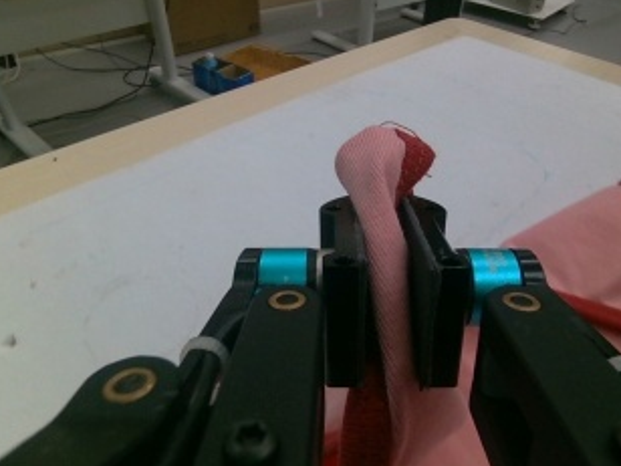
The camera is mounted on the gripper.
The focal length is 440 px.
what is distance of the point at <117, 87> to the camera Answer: approx. 1.81 m
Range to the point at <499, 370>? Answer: approx. 0.07 m
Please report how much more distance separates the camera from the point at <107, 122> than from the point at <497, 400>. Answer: approx. 1.54 m
